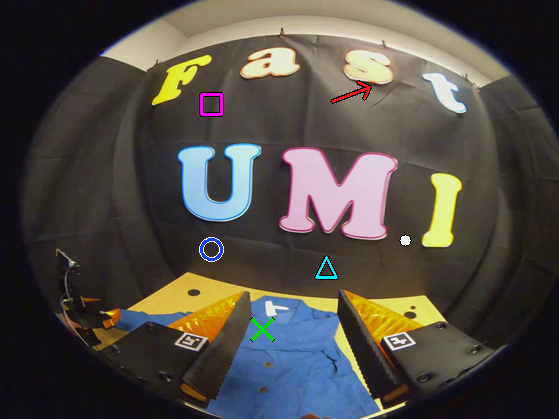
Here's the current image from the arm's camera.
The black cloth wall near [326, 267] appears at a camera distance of 62.6cm.
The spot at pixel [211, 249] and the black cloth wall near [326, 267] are 46.3cm apart.
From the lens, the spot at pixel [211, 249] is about 71.4cm away.
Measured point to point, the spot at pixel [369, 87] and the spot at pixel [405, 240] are 63.4cm apart.
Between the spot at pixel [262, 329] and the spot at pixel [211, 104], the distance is 90.4cm.
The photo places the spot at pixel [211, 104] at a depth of 56.7cm.
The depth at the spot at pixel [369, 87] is 46.3cm.
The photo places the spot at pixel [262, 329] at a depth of 46.0cm.
